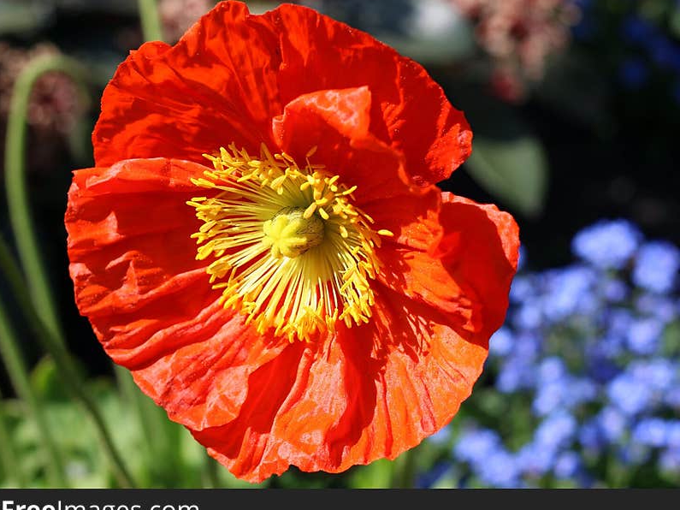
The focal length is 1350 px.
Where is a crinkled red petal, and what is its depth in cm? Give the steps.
Location: (264, 83)
Edges: (108, 85), (462, 114)
Size in the image = √((462 - 108)² + (114 - 85)²) = 355 px
Physical size ≈ 5.3 cm
Distance = focal length · physical size / size in the image = 1350 · 5.3 / 355 = 20.2 cm
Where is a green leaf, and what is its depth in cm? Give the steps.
Location: (505, 153)
Edges: (470, 90), (538, 215)
Size in the image = √((538 - 470)² + (215 - 90)²) = 142 px
Physical size ≈ 4.5 cm
Distance = focal length · physical size / size in the image = 1350 · 4.5 / 142 = 42.8 cm
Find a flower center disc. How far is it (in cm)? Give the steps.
Location: (286, 242)
Edges: (205, 155), (361, 323)
Size in the image = √((361 - 205)² + (323 - 155)²) = 229 px
Physical size ≈ 3.8 cm
Distance = focal length · physical size / size in the image = 1350 · 3.8 / 229 = 22.4 cm
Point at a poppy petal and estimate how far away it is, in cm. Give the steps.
Location: (351, 395)
Edges: (213, 454), (482, 344)
Size in the image = √((482 - 213)² + (454 - 344)²) = 291 px
Physical size ≈ 4.5 cm
Distance = focal length · physical size / size in the image = 1350 · 4.5 / 291 = 20.9 cm
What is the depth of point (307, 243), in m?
0.223
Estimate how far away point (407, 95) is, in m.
0.199
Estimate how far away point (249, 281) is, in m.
0.226
